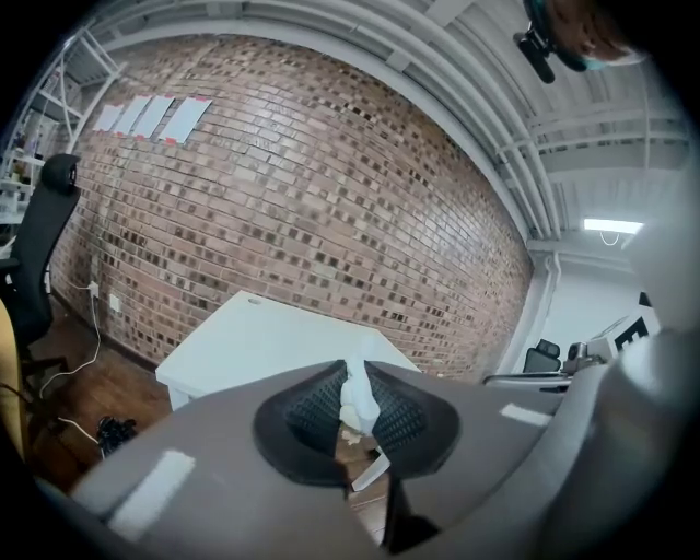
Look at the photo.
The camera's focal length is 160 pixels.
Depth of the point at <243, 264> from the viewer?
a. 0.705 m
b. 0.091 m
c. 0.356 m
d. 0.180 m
a

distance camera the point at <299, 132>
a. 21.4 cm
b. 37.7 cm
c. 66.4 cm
c

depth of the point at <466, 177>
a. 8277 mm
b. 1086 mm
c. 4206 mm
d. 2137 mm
b

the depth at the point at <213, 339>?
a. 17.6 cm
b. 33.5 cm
b

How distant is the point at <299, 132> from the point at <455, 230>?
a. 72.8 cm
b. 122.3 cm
b

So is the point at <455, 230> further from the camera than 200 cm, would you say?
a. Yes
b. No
b

